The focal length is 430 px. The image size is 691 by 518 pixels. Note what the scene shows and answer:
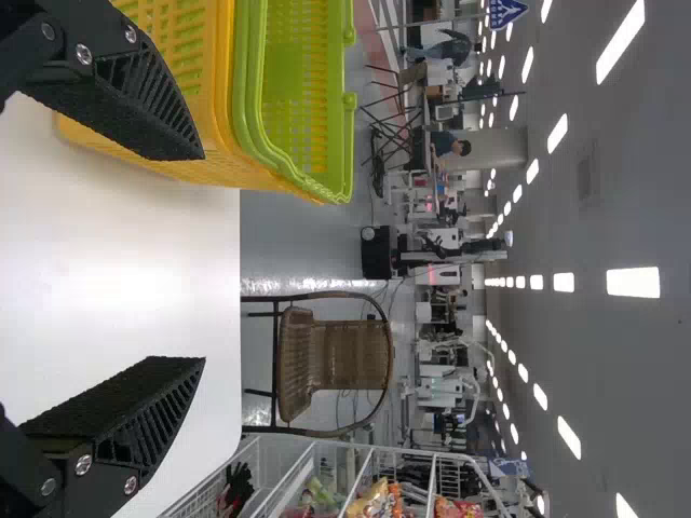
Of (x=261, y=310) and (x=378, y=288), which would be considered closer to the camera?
(x=261, y=310)

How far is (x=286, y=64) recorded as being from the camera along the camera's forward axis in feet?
1.770

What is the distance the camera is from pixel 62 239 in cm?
38.2

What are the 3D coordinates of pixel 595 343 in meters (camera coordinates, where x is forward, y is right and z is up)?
(5.149, 2.988, -1.067)

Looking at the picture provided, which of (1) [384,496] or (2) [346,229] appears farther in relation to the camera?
(2) [346,229]

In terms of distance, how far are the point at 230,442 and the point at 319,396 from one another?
2824 mm

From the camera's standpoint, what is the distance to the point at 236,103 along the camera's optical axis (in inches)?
11.11

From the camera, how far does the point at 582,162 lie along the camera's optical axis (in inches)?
210.86

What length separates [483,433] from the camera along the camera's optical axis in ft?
32.447

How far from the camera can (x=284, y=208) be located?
2687 mm

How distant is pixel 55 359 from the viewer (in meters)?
0.375

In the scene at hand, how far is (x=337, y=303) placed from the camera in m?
3.717

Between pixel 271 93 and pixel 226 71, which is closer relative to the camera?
pixel 226 71

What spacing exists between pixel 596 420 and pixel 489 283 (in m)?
4.395

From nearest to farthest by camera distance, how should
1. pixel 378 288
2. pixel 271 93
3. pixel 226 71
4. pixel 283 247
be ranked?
pixel 226 71 → pixel 271 93 → pixel 283 247 → pixel 378 288

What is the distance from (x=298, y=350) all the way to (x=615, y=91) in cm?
447.8

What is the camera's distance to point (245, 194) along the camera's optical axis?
220.3cm

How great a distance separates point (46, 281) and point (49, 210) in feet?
0.202

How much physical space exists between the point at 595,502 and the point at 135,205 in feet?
21.944

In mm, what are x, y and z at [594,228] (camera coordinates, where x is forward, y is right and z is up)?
(5072, 2928, 340)

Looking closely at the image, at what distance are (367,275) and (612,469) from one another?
3.537 m

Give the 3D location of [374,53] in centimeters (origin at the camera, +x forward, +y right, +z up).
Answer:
(567.6, 31.9, 273.0)

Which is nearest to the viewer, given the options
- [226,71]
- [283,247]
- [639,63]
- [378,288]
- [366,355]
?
[226,71]
